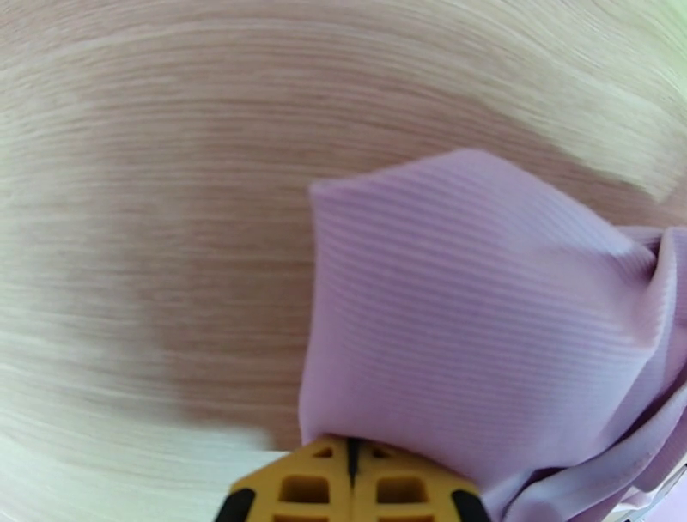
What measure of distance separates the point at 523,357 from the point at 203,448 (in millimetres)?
87

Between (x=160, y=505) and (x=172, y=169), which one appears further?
(x=160, y=505)

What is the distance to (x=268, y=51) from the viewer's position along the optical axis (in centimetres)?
5.7

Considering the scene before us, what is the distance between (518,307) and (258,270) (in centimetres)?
5.2

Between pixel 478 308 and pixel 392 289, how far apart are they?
0.056 ft

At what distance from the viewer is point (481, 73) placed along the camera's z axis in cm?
6.4

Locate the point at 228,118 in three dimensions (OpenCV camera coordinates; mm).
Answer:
(-23, -28, 61)

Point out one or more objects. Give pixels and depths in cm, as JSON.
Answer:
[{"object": "lilac cloth", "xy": [481, 327], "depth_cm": 6.6}]

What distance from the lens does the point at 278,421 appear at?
87mm

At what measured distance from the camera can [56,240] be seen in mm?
61

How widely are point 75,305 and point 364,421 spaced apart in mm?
75

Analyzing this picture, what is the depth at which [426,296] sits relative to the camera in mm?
66

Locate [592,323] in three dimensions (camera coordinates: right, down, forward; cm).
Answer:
(5.2, 1.2, 6.4)

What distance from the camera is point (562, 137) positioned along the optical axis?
7.1 cm

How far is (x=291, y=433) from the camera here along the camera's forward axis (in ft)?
0.29

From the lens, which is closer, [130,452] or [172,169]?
[172,169]

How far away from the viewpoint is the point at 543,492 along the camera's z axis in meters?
0.09
